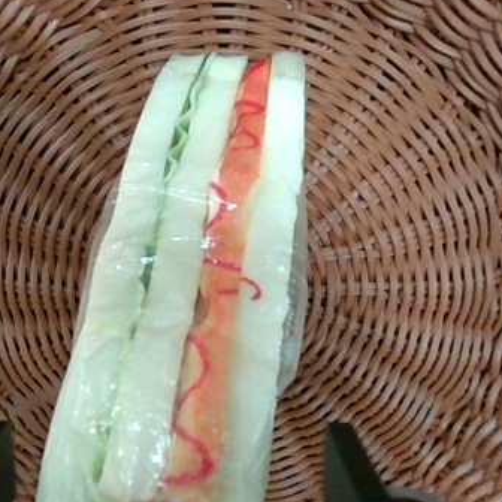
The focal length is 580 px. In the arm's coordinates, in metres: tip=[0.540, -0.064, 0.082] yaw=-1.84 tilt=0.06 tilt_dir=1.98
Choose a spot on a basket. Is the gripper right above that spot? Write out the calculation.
Basket: pixel (481, 229)
Going straight down, the gripper lands at: (173, 436)
Error right in the picture ≈ 0.109 m
Error up in the picture ≈ 0.048 m
Picture right, in the arm's axes = (cos(yaw), sin(yaw)) = (cos(-1.84), sin(-1.84)) = (-0.266, -0.964)
Picture up, in the arm's axes = (-sin(yaw), cos(yaw)) = (0.964, -0.266)
Move = error right × picture right + error up × picture up = 0.109 × (-0.266, -0.964) + 0.048 × (0.964, -0.266) = (0.017, -0.118) m
Target = tip + move = (0.540, -0.064) + (0.017, -0.118) = (0.557, -0.182) m
Length of the move = √(0.017² + (-0.118)²) = 0.119 m
Lined up (within 0.02 m)? 0.119 ≥ 0.02, so no
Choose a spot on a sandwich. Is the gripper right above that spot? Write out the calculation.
Sandwich: pixel (181, 317)
Going straight down, the gripper lands at: (173, 436)
Error right in the picture ≈ 0.005 m
Error up in the picture ≈ 0.041 m
Picture right, in the arm's axes = (cos(yaw), sin(yaw)) = (cos(-1.84), sin(-1.84)) = (-0.266, -0.964)
Picture up, in the arm's axes = (-sin(yaw), cos(yaw)) = (0.964, -0.266)
Move = error right × picture right + error up × picture up = 0.005 × (-0.266, -0.964) + 0.041 × (0.964, -0.266) = (0.038, -0.016) m
Target = tip + move = (0.540, -0.064) + (0.038, -0.016) = (0.578, -0.080) m
Length of the move = √(0.038² + (-0.016)²) = 0.041 m
Lined up (within 0.02 m)? 0.041 ≥ 0.02, so no
